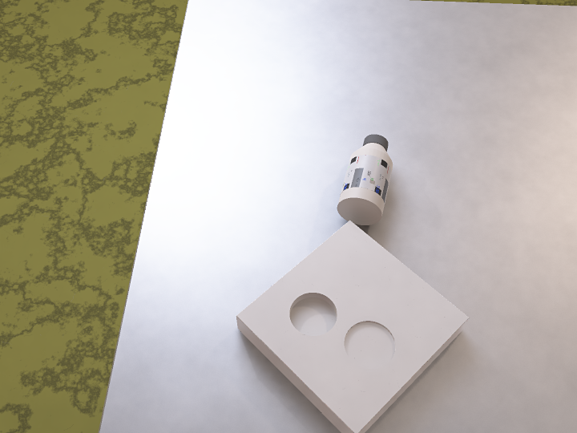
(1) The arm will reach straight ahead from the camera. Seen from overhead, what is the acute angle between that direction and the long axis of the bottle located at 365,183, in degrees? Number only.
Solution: 14
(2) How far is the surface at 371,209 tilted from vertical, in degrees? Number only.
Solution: 0
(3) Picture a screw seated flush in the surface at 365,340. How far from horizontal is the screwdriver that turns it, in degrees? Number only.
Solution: 90
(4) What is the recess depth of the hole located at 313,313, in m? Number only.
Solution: 0.01
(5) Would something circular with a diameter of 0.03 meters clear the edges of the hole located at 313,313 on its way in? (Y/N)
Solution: Y.
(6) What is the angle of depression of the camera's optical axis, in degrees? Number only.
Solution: 56
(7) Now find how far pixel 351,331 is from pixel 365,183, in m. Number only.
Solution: 0.17
